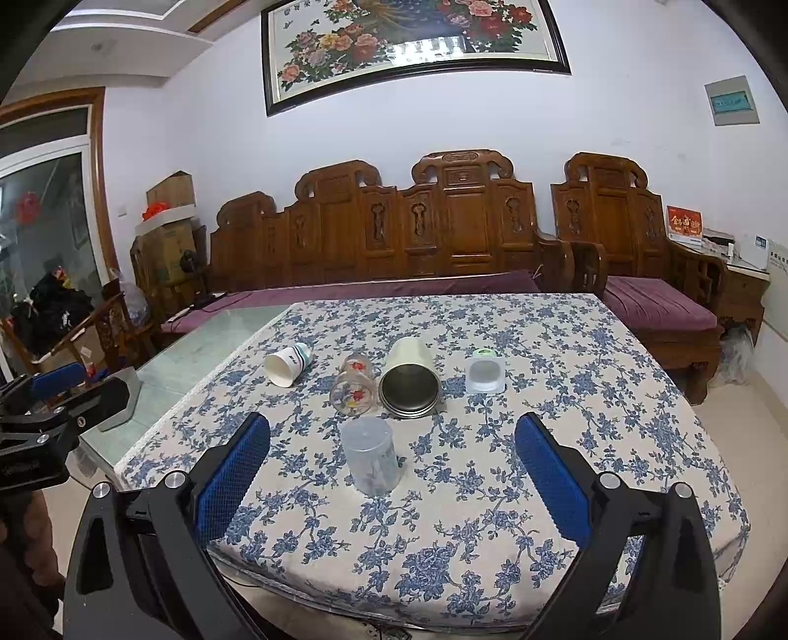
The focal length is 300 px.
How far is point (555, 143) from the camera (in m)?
1.170
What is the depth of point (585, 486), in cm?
6.4
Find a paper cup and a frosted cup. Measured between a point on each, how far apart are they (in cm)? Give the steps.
Paper cup: pixel (283, 365), depth ≈ 53.4 cm
Frosted cup: pixel (368, 443), depth ≈ 29.7 cm
Difference in the image plane ≈ 18.4 cm
Depth difference = 53.4 - 29.7 = 23.7 cm
Distance = √(difference in the image plane² + depth difference²) = √(18.4² + 23.7²) = 30.0 cm
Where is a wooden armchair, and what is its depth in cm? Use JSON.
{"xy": [611, 247], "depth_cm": 121.7}
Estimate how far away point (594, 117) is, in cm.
102.8
